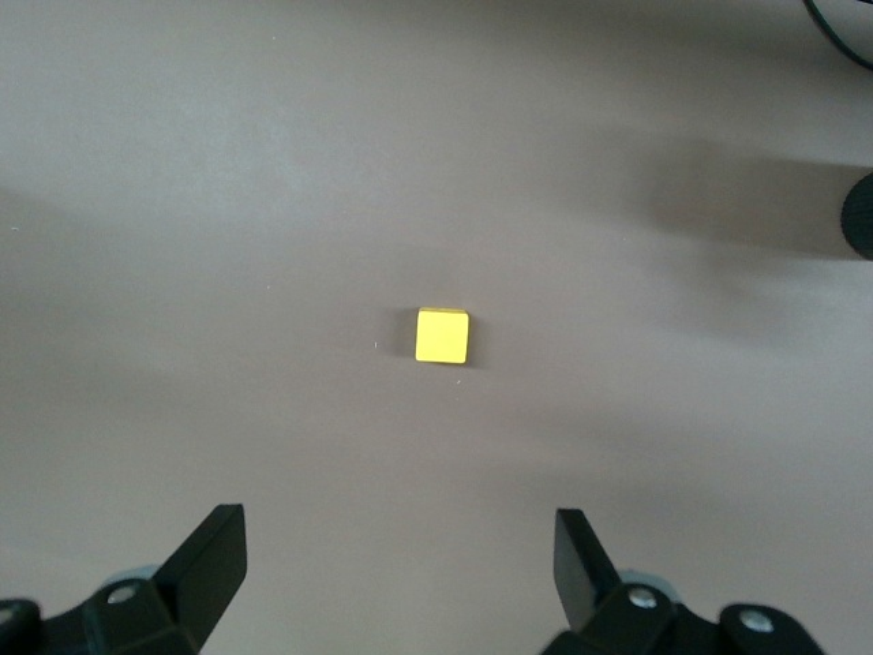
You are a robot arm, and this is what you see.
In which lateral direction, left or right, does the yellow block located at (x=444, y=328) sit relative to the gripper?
From what I can see, right.
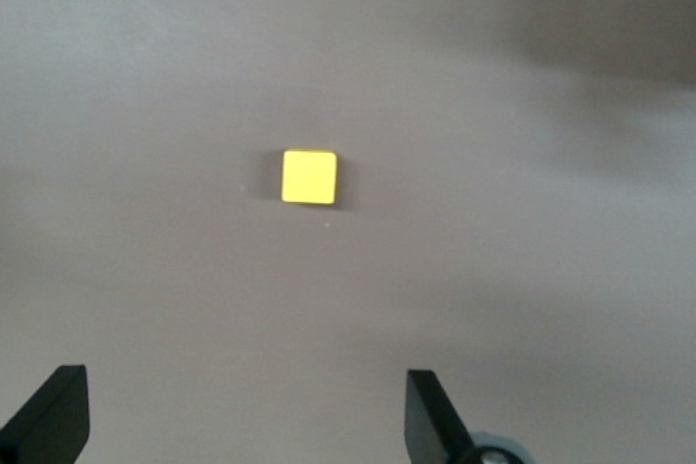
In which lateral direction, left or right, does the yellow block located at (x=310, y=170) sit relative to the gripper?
From what I can see, right.
